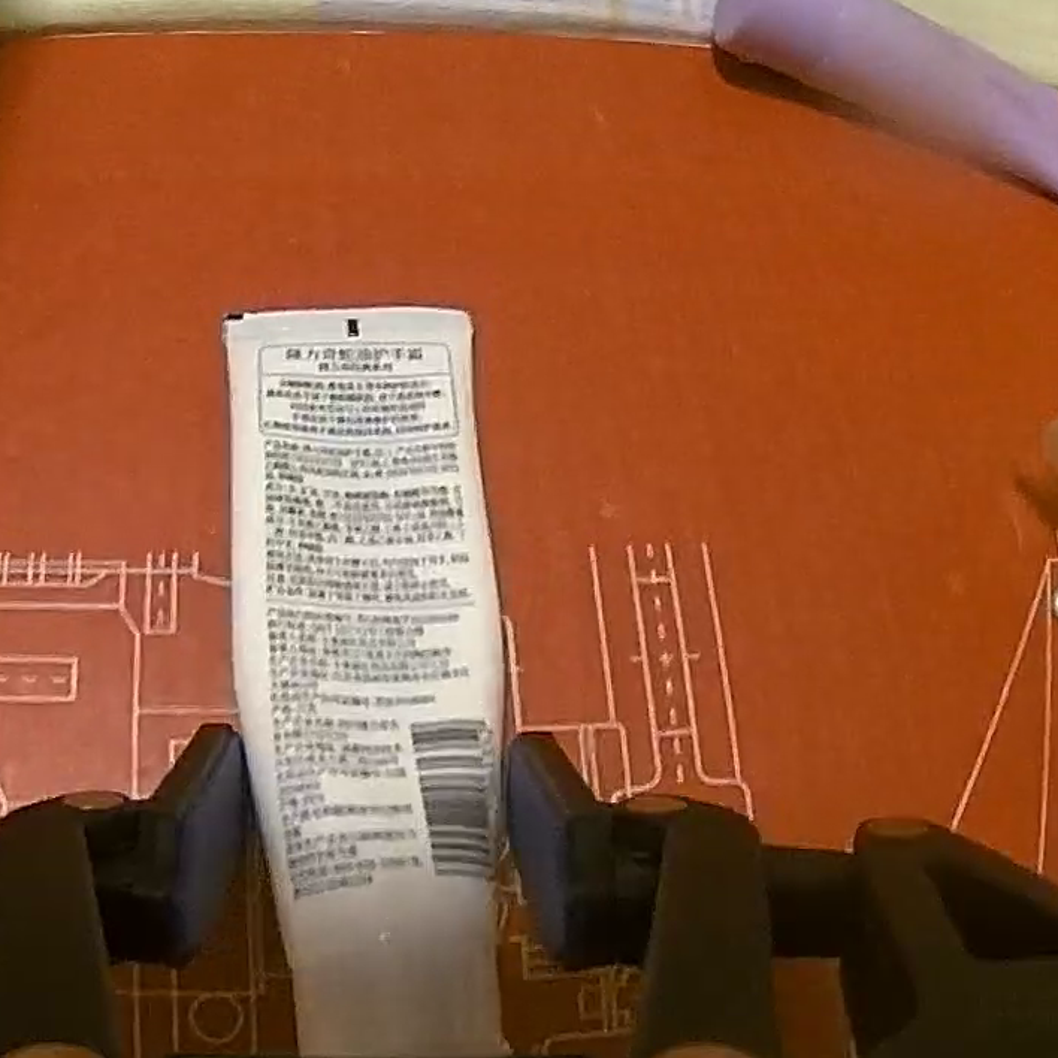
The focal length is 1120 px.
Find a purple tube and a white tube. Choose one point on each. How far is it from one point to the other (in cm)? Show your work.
Purple tube: at (783, 15), depth ≈ 22.7 cm
White tube: at (368, 643), depth ≈ 16.2 cm
Difference in the image plane ≈ 16.0 cm
Depth difference = 22.7 - 16.2 = 6.5 cm
Total distance = √(difference in the image plane² + depth difference²) = √(16.0² + 6.5²) = 17.3 cm
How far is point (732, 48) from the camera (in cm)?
23.6
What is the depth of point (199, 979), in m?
0.15
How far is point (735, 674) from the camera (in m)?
0.18
